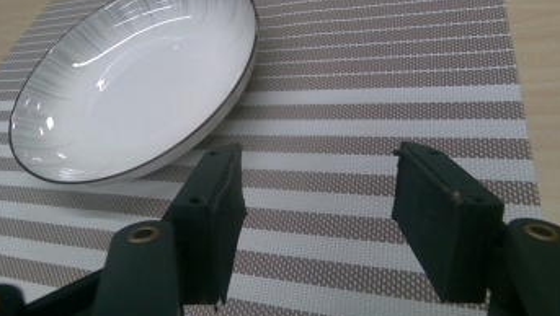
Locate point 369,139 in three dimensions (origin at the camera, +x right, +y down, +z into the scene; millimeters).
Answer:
(49, -10, 193)

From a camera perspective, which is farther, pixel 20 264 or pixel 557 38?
pixel 20 264

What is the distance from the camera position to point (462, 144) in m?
0.176

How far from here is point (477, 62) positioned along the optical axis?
19.9 cm

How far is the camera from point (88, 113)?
274mm

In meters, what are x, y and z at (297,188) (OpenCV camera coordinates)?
(0.010, 0.016, 0.191)

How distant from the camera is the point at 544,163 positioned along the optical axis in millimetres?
161

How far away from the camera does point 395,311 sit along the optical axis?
0.487ft

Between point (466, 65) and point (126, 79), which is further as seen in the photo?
point (126, 79)

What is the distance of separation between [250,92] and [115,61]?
131 millimetres

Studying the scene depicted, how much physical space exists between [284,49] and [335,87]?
55mm

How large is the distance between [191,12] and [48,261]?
203mm

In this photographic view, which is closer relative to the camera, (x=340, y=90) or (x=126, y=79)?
(x=340, y=90)

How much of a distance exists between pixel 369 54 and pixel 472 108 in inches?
2.84

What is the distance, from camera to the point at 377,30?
0.768 feet

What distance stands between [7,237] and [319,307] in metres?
0.208

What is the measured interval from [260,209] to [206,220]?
0.395 feet

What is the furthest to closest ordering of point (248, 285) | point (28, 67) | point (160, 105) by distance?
point (28, 67)
point (160, 105)
point (248, 285)

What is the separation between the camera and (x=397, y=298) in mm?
151

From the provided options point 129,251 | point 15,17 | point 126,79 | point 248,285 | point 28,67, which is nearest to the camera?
point 129,251

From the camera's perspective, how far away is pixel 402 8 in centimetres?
23.8

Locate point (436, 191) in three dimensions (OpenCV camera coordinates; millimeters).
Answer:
(35, 7, 78)

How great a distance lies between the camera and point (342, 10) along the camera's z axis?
25.5cm
